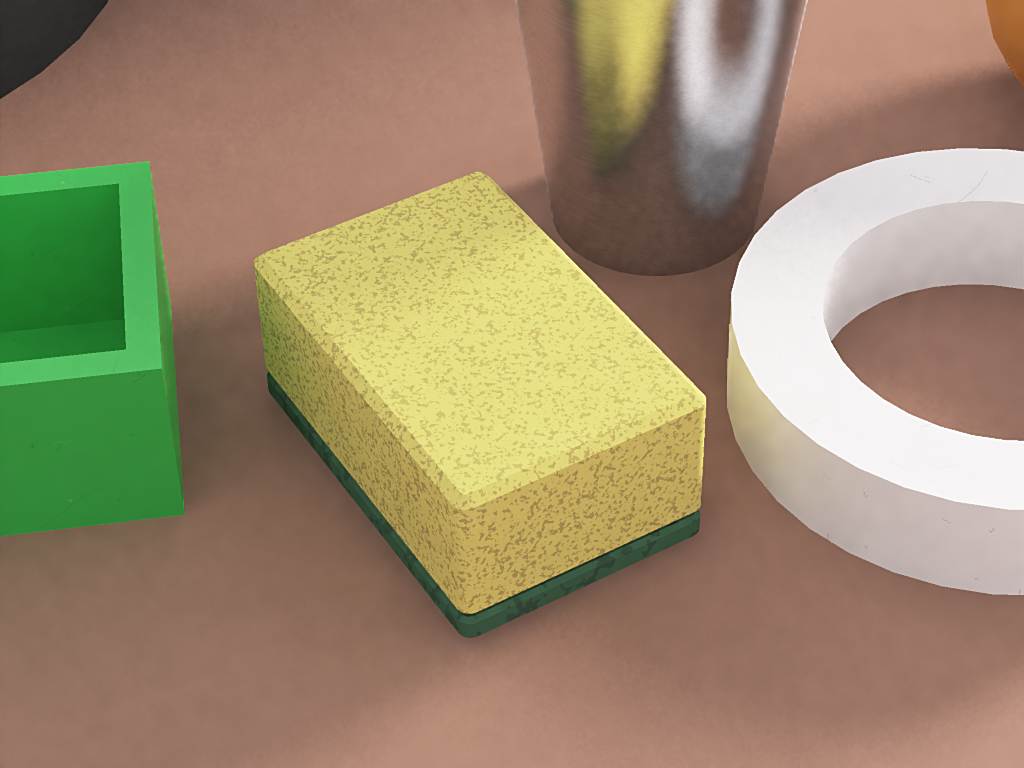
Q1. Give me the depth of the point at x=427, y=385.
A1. 46.6 cm

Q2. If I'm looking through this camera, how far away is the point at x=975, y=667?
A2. 46.1 cm

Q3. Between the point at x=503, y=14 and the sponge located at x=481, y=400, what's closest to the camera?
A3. the sponge located at x=481, y=400

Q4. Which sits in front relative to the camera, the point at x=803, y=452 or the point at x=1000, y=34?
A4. the point at x=803, y=452

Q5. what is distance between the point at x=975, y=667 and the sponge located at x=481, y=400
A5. 10.8 cm

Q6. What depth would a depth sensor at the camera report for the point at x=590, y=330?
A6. 47.7 cm

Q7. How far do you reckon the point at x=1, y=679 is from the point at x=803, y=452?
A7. 16.3 cm

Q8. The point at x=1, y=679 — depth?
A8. 46.3 cm

